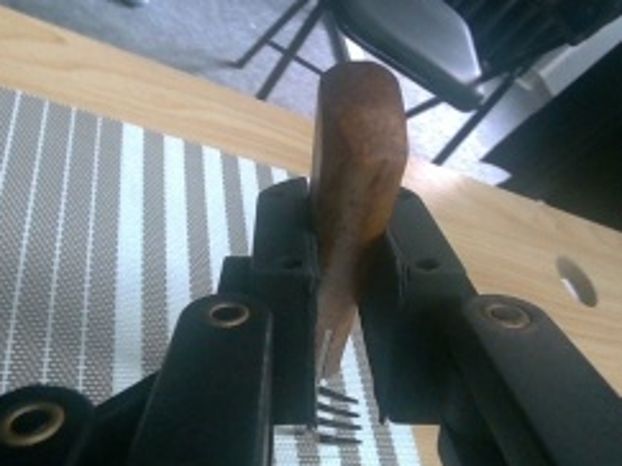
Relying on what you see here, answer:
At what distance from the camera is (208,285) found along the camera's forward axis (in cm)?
25.7

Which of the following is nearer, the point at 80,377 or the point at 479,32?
the point at 80,377

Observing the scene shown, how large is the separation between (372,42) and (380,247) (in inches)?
39.12

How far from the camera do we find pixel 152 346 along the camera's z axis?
0.224 m

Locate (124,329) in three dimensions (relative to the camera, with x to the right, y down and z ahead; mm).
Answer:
(-76, 39, 222)

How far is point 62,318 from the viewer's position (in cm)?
20.9

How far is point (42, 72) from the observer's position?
268 millimetres

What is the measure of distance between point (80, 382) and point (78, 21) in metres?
1.202

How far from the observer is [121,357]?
0.214 m

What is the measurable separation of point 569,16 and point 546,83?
6.230ft

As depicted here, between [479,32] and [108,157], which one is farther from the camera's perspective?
[479,32]

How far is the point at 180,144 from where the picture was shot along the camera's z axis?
0.972ft

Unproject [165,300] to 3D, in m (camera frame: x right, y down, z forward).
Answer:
(-0.064, 0.029, 0.239)

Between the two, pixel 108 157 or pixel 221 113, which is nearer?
pixel 108 157

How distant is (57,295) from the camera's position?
212mm

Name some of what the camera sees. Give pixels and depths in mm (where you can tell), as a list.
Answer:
- tines (334, 416)
- brown handle (359, 154): 77 mm

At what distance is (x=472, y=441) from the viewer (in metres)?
0.070

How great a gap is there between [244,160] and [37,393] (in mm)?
267
